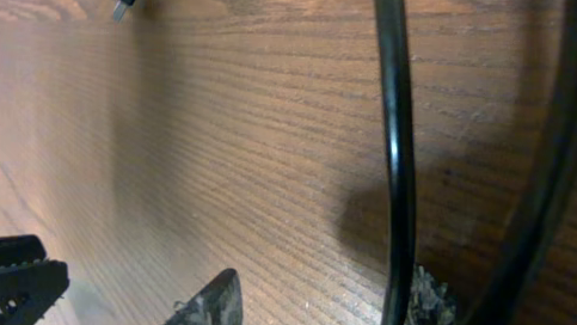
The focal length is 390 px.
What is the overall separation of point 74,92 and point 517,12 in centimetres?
28.4

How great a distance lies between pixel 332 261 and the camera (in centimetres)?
11.3

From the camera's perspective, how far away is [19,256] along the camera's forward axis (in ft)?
0.654

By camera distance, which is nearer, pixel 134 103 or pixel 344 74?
pixel 344 74

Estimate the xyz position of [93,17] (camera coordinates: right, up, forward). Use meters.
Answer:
(-0.117, 0.088, 0.244)

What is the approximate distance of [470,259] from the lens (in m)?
0.083

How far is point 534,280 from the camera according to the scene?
7.3 centimetres

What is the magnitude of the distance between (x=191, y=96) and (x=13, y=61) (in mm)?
370

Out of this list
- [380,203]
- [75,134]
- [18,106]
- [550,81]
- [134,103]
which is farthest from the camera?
[18,106]

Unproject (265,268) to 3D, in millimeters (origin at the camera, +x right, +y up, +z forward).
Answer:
(-8, -37, 136)

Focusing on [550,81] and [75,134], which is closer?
[550,81]

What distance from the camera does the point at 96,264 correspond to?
27.0 centimetres

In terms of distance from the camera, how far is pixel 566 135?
6.8 cm

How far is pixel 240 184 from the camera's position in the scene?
144mm

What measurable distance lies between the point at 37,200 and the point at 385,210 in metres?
0.389

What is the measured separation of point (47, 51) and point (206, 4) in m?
0.240

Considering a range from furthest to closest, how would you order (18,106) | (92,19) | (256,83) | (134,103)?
(18,106)
(92,19)
(134,103)
(256,83)

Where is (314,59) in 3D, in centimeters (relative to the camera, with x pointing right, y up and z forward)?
(0.8, 3.0, 11.3)

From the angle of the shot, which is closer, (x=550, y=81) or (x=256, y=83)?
(x=550, y=81)

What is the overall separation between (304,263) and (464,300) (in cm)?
5.1

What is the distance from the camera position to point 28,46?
37.4cm

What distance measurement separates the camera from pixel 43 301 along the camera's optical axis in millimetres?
173
